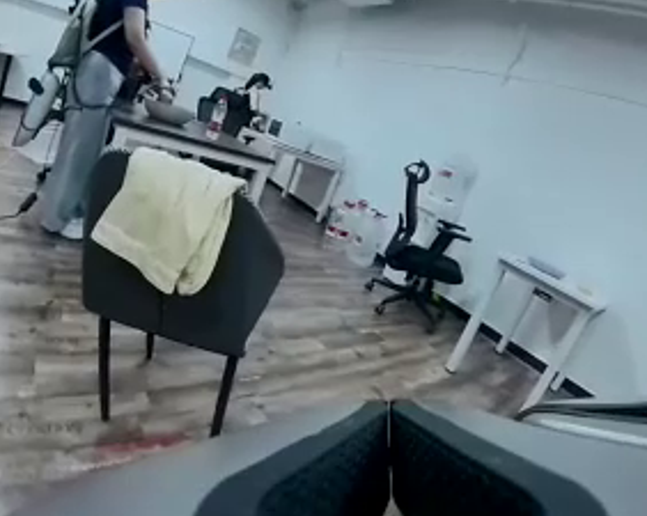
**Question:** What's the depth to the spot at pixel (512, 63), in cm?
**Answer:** 241.7 cm

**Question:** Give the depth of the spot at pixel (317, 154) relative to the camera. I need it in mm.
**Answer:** 3799 mm

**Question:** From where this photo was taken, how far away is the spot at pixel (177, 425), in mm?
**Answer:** 1006 mm

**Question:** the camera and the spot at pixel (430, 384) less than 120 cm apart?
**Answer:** No

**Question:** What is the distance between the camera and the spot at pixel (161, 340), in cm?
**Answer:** 133.3 cm

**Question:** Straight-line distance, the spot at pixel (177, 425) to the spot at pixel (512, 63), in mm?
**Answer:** 3314 mm

